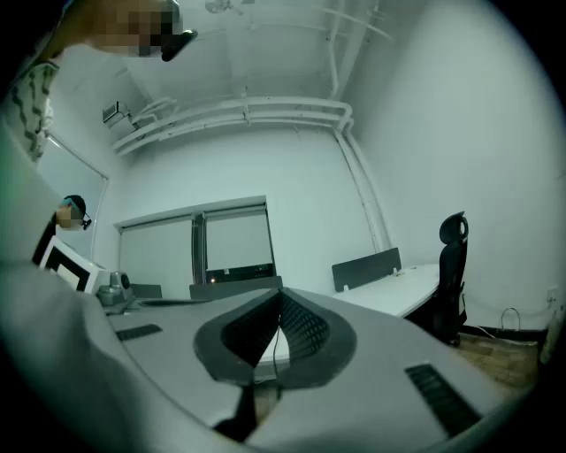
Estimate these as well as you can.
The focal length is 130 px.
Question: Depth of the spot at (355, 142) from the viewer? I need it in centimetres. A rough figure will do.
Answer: 159 cm

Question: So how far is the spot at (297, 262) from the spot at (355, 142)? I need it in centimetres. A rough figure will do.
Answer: 181 cm

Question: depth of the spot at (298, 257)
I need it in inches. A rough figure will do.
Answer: 47 in

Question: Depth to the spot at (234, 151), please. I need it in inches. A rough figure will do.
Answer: 59 in

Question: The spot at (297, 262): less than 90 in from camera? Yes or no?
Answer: Yes

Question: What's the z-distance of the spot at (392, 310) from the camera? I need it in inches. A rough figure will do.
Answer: 20 in

